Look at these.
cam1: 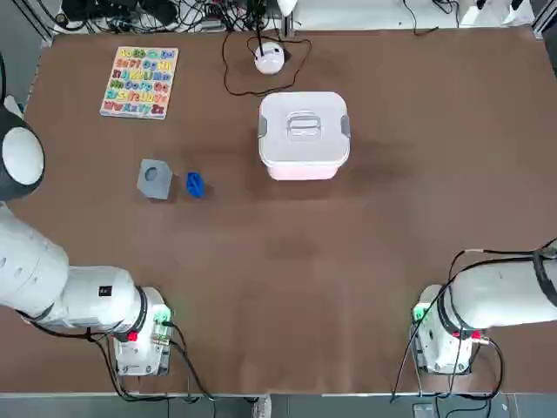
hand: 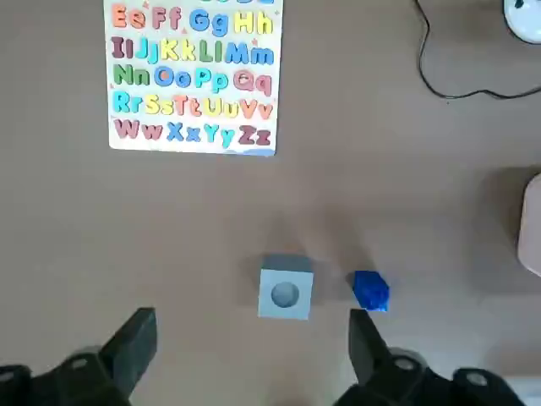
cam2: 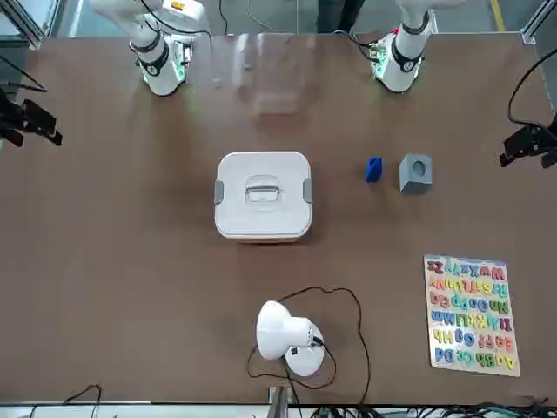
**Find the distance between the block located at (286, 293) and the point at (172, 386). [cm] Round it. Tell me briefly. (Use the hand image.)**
roughly 35 centimeters

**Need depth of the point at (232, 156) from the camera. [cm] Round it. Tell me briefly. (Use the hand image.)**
Roughly 60 centimeters from the viewpoint.

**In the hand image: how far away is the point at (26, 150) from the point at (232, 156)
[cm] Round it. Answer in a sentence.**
That's roughly 38 centimeters.

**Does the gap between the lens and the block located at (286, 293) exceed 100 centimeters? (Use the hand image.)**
no

